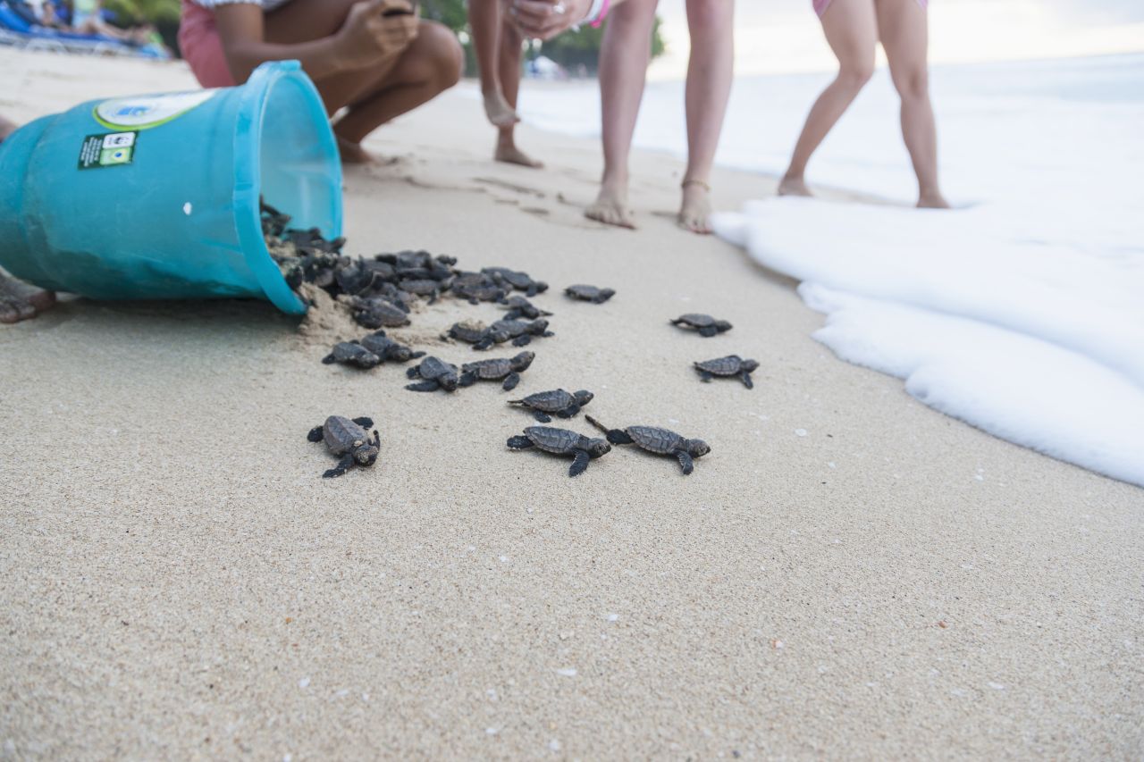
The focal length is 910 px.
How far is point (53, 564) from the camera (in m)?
0.569
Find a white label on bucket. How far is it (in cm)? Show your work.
Position in the image: (147, 109)
Edge pixels: (95, 118), (213, 95)
Size in pixels = sqrt((213 - 95)^2 + (118 - 95)^2) = 120 px
Real size ≈ 11.4 cm
Depth = focal length * real size / size in pixels = 910 * 11.4 / 120 = 86.5 cm
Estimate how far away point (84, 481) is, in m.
0.645
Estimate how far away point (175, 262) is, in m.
0.848
